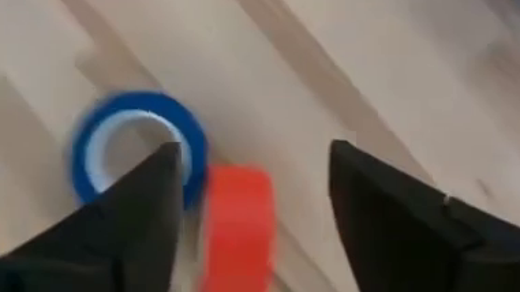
Question: Slicing the image top to bottom at a point between the blue tape roll seen at <135, 148> and the red tape roll seen at <236, 240>, would the blue tape roll seen at <135, 148> be in the right or left half?
[A] left
[B] right
Answer: A

Question: When pixel columns are numbered from the right, which object has the smaller column index, the blue tape roll seen at <135, 148> or the red tape roll seen at <236, 240>?
[A] the red tape roll
[B] the blue tape roll
Answer: A

